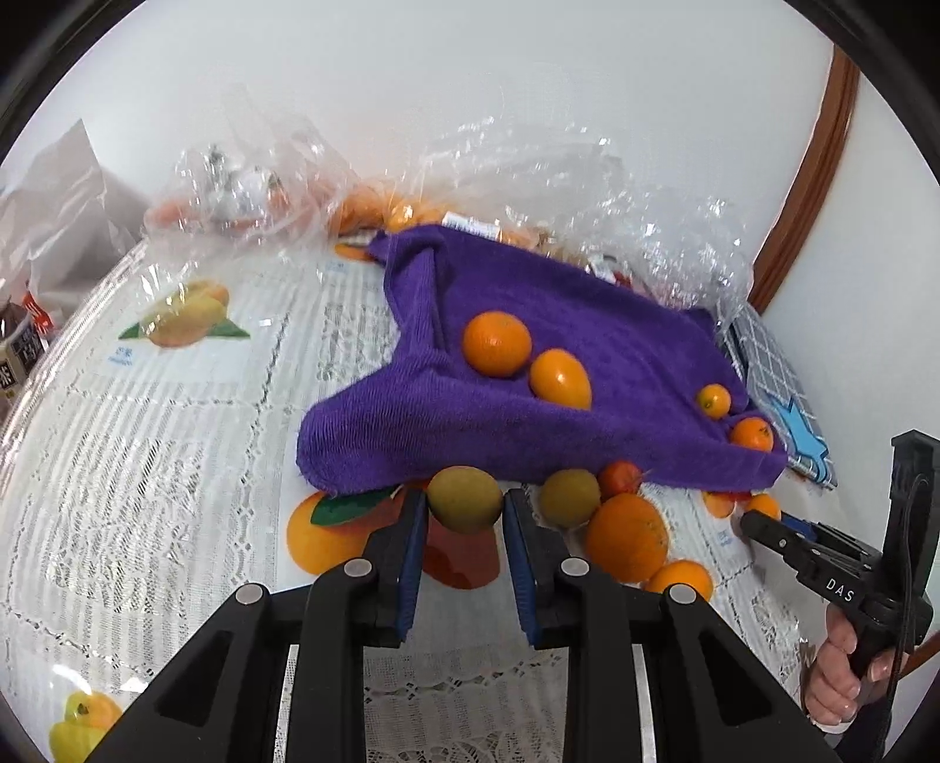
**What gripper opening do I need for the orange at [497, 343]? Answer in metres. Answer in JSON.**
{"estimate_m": 0.039}

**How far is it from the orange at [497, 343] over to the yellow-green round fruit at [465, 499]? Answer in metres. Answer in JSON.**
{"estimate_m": 0.105}

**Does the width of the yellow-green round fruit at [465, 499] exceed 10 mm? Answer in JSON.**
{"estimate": true}

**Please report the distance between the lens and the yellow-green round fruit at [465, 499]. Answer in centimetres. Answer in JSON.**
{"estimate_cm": 11.4}

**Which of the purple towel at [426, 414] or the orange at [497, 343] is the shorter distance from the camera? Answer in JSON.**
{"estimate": "purple towel"}

